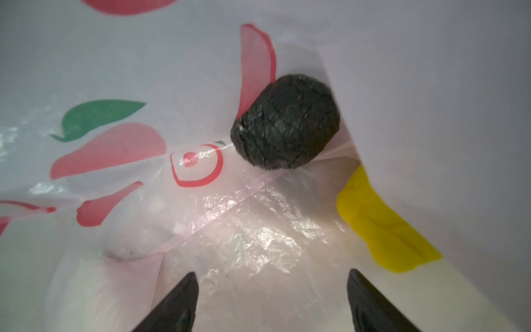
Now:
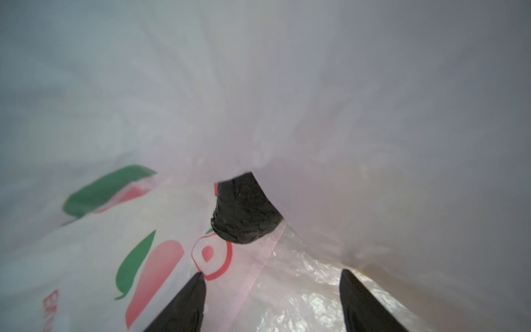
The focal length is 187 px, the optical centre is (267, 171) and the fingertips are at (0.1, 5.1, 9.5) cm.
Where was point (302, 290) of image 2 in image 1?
[278, 231]
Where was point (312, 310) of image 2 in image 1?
[281, 250]
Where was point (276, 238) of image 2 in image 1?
[273, 176]
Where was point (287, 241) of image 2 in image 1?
[284, 183]
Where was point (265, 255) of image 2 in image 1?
[255, 187]
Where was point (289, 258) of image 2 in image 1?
[279, 199]
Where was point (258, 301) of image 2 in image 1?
[231, 223]
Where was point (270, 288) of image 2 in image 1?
[248, 216]
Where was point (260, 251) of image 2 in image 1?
[251, 181]
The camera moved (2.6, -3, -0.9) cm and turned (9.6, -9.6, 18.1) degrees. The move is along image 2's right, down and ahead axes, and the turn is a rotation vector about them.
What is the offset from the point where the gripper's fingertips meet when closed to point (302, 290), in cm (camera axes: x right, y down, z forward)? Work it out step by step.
Match in image 1: (278, 231)
Lens distortion: small
With the camera's turn undone = (278, 231) rotated by (-9.6, 9.6, -18.1) degrees = (337, 258)
Disparity in x = 337 - 302 = 35 px
Pixels from centre = 337 - 267 = 70 px
Depth = (focal length * move right - pixels from centre * move ahead) / disparity = (187 * 2.6 - 70 * (-0.9)) / 35 = (486.2 - (-63)) / 35 = 549.2 / 35 = 15.7 cm
Right of the camera ~ 2.9 cm
Down from the camera ~ 9.4 cm
Offset = (right, down, depth) - fingertips = (2.9, 9.4, 15.7) - (0.1, 5.1, 9.5) = (2.8, 4.3, 6.2) cm
Is that point where the fingertips would close? no
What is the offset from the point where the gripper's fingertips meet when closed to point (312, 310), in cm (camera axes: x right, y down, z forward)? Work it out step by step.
Match in image 1: (281, 250)
Lens distortion: small
With the camera's turn undone = (281, 250) rotated by (-9.6, 9.6, -18.1) degrees = (348, 279)
Disparity in x = 348 - 312 = 36 px
Pixels from centre = 348 - 267 = 81 px
Depth = (focal length * move right - pixels from centre * move ahead) / disparity = (187 * 2.6 - 81 * (-0.9)) / 36 = (486.2 - (-72.9)) / 36 = 559.1 / 36 = 15.5 cm
Right of the camera ~ 3.8 cm
Down from the camera ~ 10.7 cm
Offset = (right, down, depth) - fingertips = (3.8, 10.7, 15.5) - (0.1, 5.1, 9.5) = (3.7, 5.6, 6.0) cm
Is that point where the fingertips would close? no
